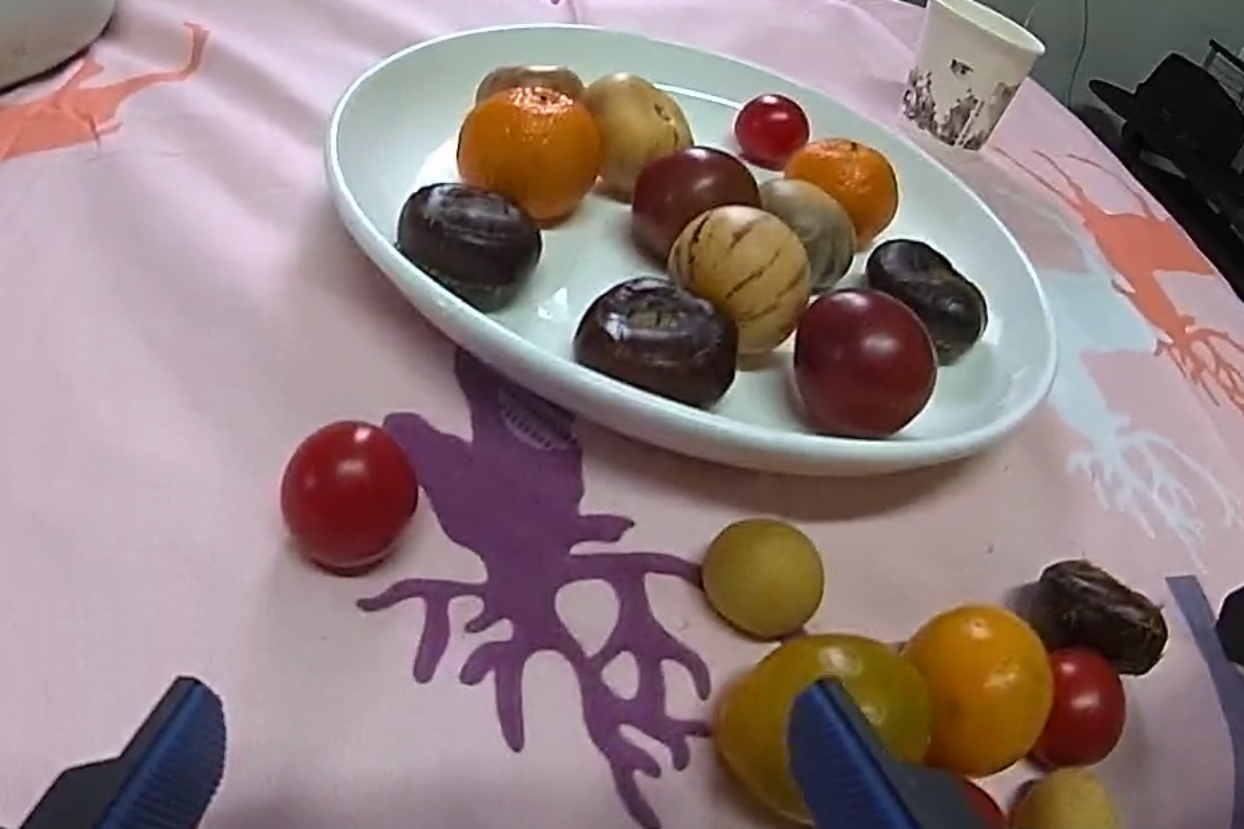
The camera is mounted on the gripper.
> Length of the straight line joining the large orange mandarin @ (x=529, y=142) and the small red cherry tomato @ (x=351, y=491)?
Straight line: 13.4 centimeters.
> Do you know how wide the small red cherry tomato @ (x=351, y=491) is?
It's about 3.0 centimeters across.
